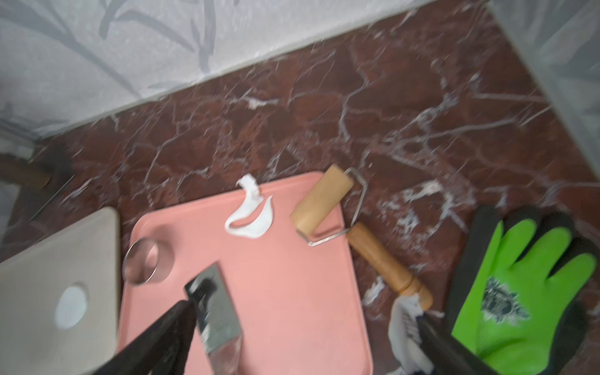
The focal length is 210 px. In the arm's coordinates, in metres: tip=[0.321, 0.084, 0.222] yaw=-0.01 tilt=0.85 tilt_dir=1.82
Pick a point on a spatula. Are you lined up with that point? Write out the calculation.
Spatula: at (216, 305)
Spot straight below the gripper: (337, 283)
Error right in the picture ≈ -0.184 m
Error up in the picture ≈ -0.034 m
Picture right, in the arm's axes = (cos(yaw), sin(yaw)) = (cos(-0.01), sin(-0.01)) = (1.000, -0.010)
Picture up, in the arm's axes = (-sin(yaw), cos(yaw)) = (0.010, 1.000)
Move = error right × picture right + error up × picture up = -0.184 × (1.000, -0.010) + (-0.034) × (0.010, 1.000) = (-0.184, -0.032) m
Target = tip + move = (0.321, 0.084) + (-0.184, -0.032) = (0.137, 0.052) m
Distance to move = √((-0.184)² + (-0.032)²) = 0.187 m
Lined up (within 0.02 m)? 0.187 ≥ 0.02, so no
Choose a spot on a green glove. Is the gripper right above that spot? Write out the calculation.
Green glove: at (519, 285)
Spot straight below the gripper: (337, 283)
Error right in the picture ≈ 0.195 m
Error up in the picture ≈ 0.004 m
Picture right, in the arm's axes = (cos(yaw), sin(yaw)) = (cos(-0.01), sin(-0.01)) = (1.000, -0.010)
Picture up, in the arm's axes = (-sin(yaw), cos(yaw)) = (0.010, 1.000)
Move = error right × picture right + error up × picture up = 0.195 × (1.000, -0.010) + 0.004 × (0.010, 1.000) = (0.195, 0.002) m
Target = tip + move = (0.321, 0.084) + (0.195, 0.002) = (0.516, 0.086) m
Distance to move = √(0.195² + 0.002²) = 0.195 m
Lined up (within 0.02 m)? 0.195 ≥ 0.02, so no
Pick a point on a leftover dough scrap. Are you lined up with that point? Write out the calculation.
Leftover dough scrap: at (261, 222)
Spot straight below the gripper: (337, 283)
Error right in the picture ≈ -0.116 m
Error up in the picture ≈ 0.081 m
Picture right, in the arm's axes = (cos(yaw), sin(yaw)) = (cos(-0.01), sin(-0.01)) = (1.000, -0.010)
Picture up, in the arm's axes = (-sin(yaw), cos(yaw)) = (0.010, 1.000)
Move = error right × picture right + error up × picture up = -0.116 × (1.000, -0.010) + 0.081 × (0.010, 1.000) = (-0.115, 0.082) m
Target = tip + move = (0.321, 0.084) + (-0.115, 0.082) = (0.206, 0.166) m
Distance to move = √((-0.115)² + 0.082²) = 0.141 m
Lined up (within 0.02 m)? 0.141 ≥ 0.02, so no
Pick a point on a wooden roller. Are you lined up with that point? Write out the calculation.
Wooden roller: at (321, 202)
Spot straight below the gripper: (337, 283)
Error right in the picture ≈ -0.013 m
Error up in the picture ≈ 0.096 m
Picture right, in the arm's axes = (cos(yaw), sin(yaw)) = (cos(-0.01), sin(-0.01)) = (1.000, -0.010)
Picture up, in the arm's axes = (-sin(yaw), cos(yaw)) = (0.010, 1.000)
Move = error right × picture right + error up × picture up = -0.013 × (1.000, -0.010) + 0.096 × (0.010, 1.000) = (-0.012, 0.096) m
Target = tip + move = (0.321, 0.084) + (-0.012, 0.096) = (0.309, 0.180) m
Distance to move = √((-0.012)² + 0.096²) = 0.097 m
Lined up (within 0.02 m)? 0.097 ≥ 0.02, so no
